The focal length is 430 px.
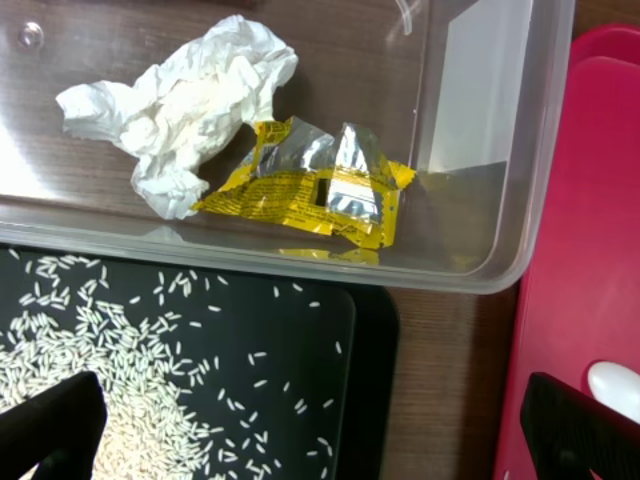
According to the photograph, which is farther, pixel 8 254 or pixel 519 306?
pixel 519 306

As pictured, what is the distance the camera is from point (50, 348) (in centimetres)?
20.9

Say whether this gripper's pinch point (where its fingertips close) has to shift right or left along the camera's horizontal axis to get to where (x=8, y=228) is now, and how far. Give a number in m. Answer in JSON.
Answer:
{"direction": "left", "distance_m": 0.089}

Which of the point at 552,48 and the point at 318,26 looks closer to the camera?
the point at 552,48

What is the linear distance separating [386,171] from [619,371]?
210mm

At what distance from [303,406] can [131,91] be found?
178 millimetres

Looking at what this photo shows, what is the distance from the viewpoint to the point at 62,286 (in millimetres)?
210

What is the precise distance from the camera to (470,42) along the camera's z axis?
0.674ft

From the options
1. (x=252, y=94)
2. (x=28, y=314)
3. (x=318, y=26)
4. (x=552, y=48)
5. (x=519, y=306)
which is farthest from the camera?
(x=519, y=306)

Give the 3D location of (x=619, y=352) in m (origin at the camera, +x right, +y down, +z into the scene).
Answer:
(0.193, 0.073, 0.278)

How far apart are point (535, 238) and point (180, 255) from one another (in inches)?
4.77

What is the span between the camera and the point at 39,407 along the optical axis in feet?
0.245

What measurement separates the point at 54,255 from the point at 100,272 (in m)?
0.023

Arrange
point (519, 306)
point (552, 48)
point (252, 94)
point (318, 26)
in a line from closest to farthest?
point (552, 48) → point (252, 94) → point (318, 26) → point (519, 306)

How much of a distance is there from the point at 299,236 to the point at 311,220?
0.044ft

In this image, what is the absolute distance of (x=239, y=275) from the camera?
227mm

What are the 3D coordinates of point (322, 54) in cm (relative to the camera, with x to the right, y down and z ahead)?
(0.1, -10.1, 23.5)

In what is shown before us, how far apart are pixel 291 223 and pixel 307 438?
11.8cm

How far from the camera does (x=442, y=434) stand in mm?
255

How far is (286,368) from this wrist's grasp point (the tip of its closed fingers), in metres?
0.143

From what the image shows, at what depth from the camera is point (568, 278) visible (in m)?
0.270

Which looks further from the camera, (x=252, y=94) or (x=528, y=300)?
(x=528, y=300)

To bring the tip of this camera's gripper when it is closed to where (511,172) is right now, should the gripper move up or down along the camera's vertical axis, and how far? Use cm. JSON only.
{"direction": "up", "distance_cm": 6.0}

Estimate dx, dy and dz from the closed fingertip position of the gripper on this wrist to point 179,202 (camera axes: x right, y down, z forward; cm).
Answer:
(-6.1, -5.1, 9.7)

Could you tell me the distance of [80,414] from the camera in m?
0.086

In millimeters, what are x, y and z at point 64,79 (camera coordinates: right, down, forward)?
(-126, -79, 211)

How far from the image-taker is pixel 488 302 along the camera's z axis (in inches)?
10.26
